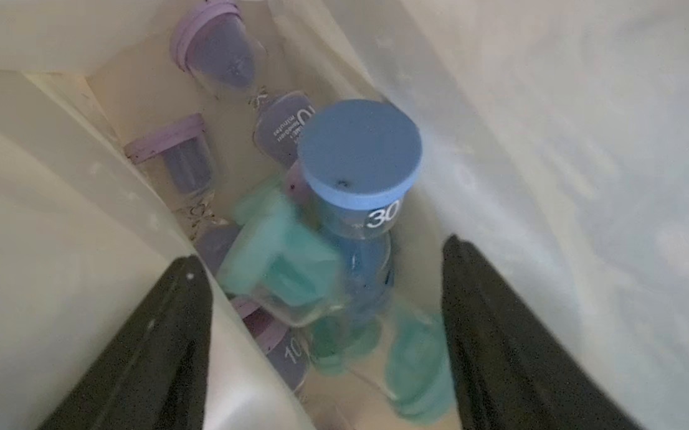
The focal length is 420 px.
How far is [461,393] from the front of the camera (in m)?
0.09

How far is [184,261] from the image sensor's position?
0.09m

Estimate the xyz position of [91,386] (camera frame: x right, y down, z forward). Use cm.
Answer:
(-3.6, 2.3, 5.7)

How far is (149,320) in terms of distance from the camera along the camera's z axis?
0.07m

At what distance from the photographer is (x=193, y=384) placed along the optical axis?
0.09 m

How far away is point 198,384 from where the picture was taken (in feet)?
0.28

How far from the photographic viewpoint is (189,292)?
81mm

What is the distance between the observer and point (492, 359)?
0.261 feet

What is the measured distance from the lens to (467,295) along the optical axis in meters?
0.09

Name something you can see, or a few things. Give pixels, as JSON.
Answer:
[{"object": "teal hourglass", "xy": [278, 261]}]

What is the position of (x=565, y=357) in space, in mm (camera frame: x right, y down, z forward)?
(32, 20, 73)
